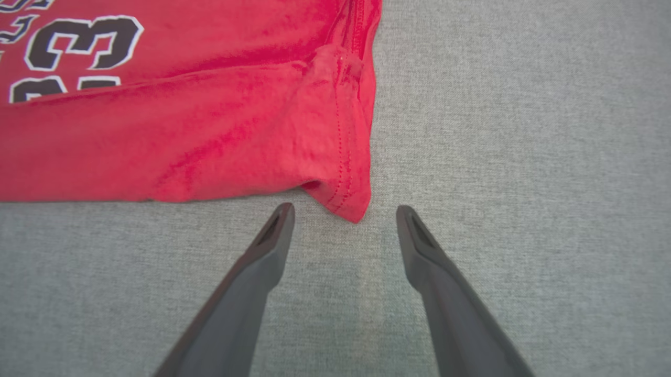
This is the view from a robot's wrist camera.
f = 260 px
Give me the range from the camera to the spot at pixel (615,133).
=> approx. 5.3 inches
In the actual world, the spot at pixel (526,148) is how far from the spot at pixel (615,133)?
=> approx. 2.2 inches
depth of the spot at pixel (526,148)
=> approx. 5.2 inches
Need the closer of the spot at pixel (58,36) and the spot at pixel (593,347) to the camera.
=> the spot at pixel (593,347)
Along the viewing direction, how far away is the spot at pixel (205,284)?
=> approx. 4.8 inches
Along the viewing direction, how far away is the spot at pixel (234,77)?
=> approx. 5.3 inches
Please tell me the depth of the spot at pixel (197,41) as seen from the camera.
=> approx. 5.7 inches
